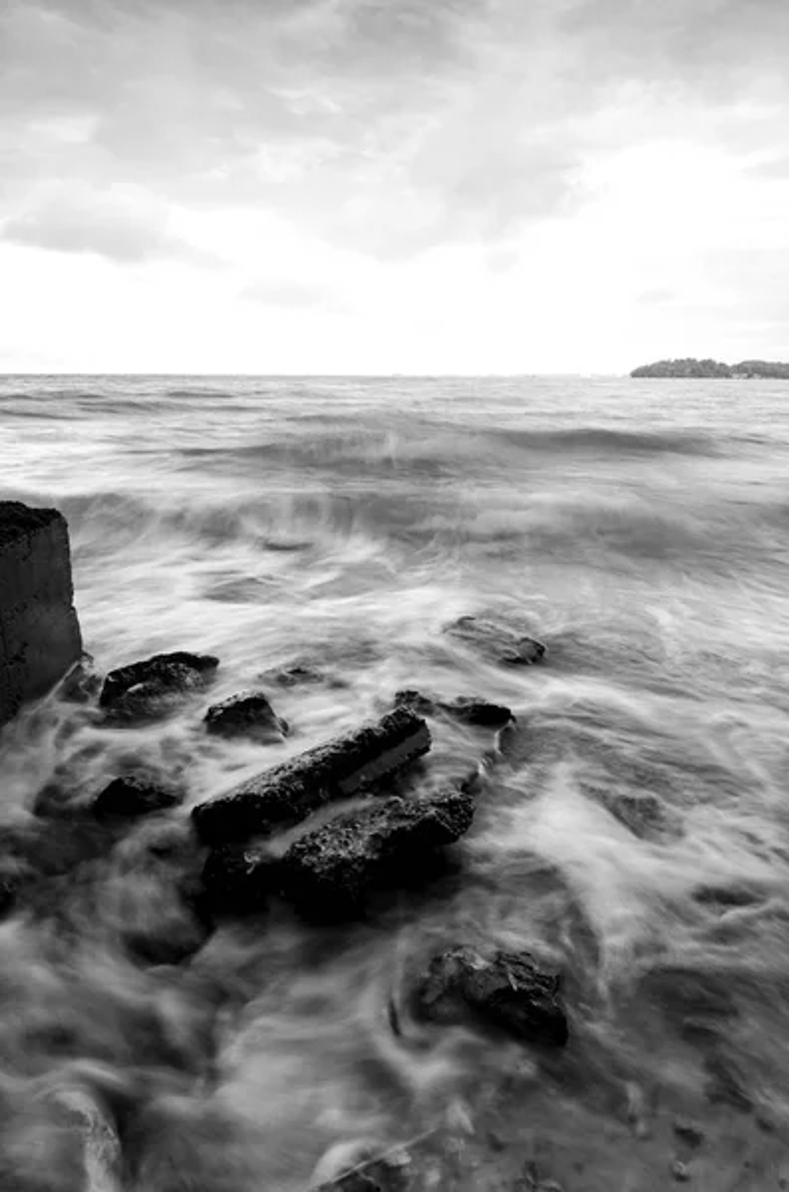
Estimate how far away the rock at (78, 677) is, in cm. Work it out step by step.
Opposite edges: (92, 657), (62, 699)
True size ~ 28.3 cm
Apparent size = sqrt((92 - 62)**2 + (699 - 657)**2) = 52 px
Focal length ~ 780 px
Distance from the camera = focal length * true size / apparent size = 780 * 28.3 / 52 = 424.5 cm
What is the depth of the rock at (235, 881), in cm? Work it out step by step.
Opposite edges: (201, 881), (277, 881)
True size ~ 24.9 cm
Apparent size = 277 - 201 = 76 px
Distance from the camera = focal length * true size / apparent size = 780 * 24.9 / 76 = 255.6 cm
